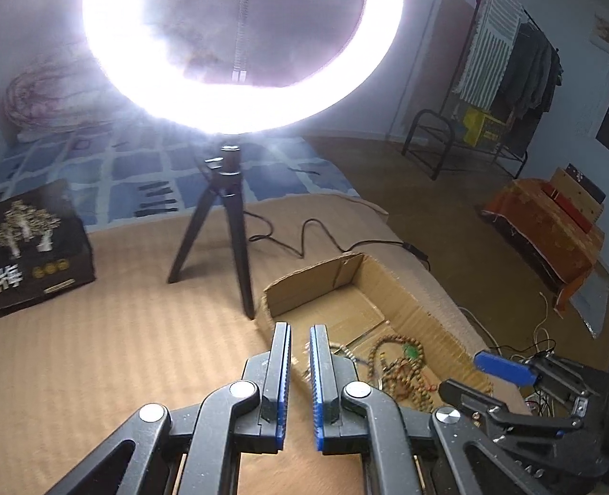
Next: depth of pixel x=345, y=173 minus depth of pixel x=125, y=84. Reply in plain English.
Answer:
Roughly 126.9 cm farther from the camera.
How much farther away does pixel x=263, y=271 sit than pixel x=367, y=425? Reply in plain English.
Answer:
34.3 cm farther.
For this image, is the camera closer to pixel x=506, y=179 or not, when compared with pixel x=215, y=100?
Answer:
No
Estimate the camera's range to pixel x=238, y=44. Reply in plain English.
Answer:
19.0 cm or so.
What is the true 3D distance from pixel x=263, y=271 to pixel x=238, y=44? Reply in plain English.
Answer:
Roughly 29.4 cm in a straight line.
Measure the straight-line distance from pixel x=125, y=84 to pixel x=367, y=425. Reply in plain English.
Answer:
Around 25.9 cm, point to point.
